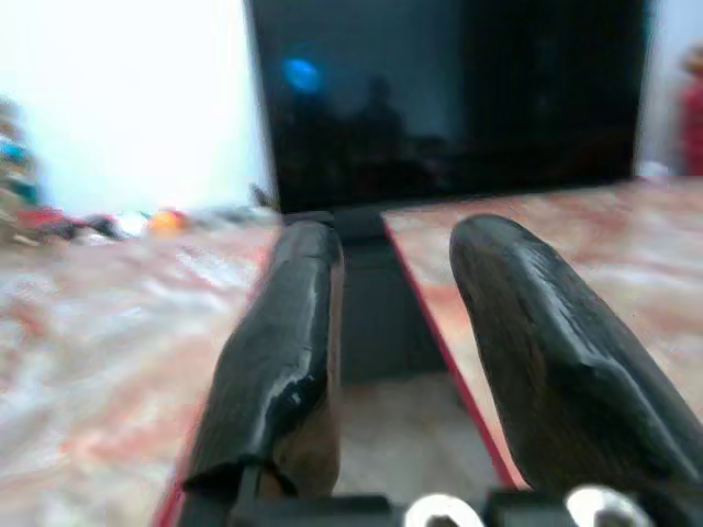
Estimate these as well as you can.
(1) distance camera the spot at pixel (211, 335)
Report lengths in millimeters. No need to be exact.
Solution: 443
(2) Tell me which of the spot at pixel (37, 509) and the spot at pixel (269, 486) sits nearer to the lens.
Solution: spot at pixel (269, 486)
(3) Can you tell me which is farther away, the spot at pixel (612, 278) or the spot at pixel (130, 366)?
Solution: spot at pixel (612, 278)
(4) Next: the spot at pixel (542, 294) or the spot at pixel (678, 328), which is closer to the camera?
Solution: spot at pixel (542, 294)
